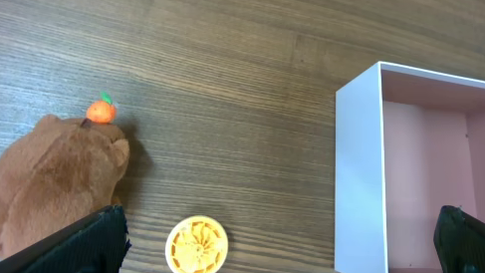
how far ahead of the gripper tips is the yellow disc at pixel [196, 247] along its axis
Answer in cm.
Close to 12.0 centimeters.
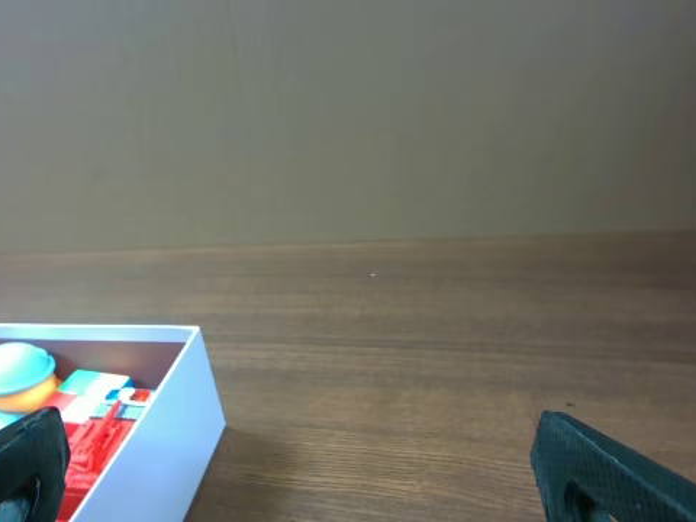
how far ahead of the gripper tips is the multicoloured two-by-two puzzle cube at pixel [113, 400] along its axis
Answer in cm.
Close to 15.4 centimeters.
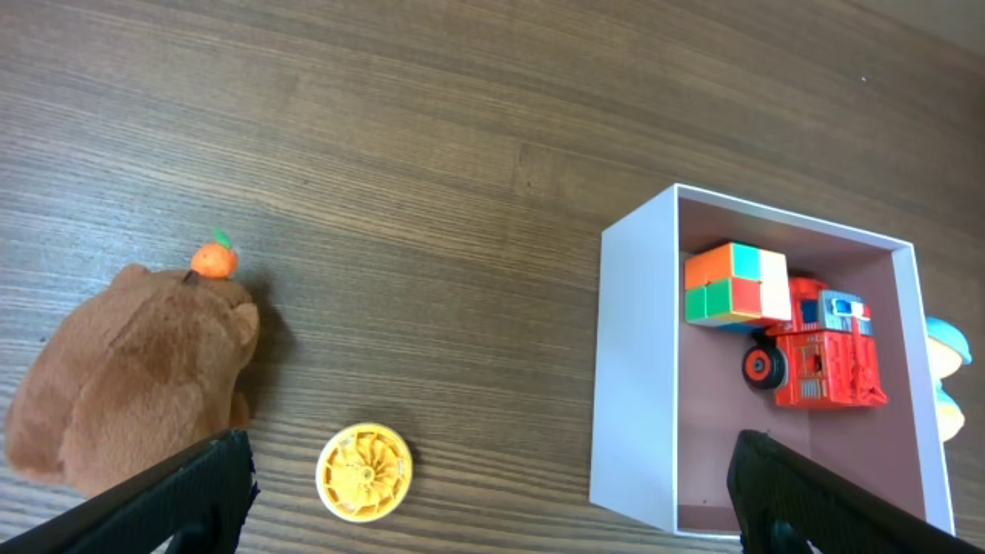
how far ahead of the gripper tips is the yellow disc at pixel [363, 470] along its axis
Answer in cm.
Close to 12.6 centimeters.
